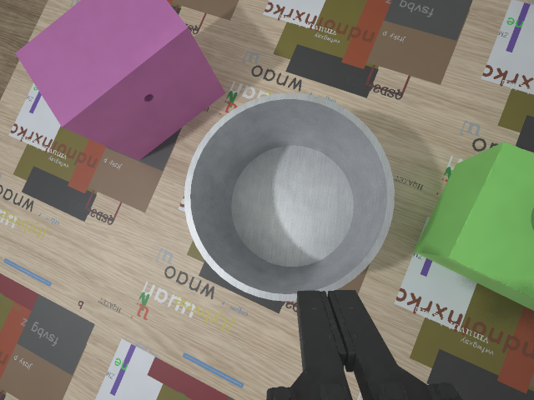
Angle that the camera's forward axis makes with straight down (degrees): 10 deg
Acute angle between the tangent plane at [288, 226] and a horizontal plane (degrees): 0 deg
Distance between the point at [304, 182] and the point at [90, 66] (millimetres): 186 mm
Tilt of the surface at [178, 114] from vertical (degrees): 0 deg
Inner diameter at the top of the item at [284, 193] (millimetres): 127 mm
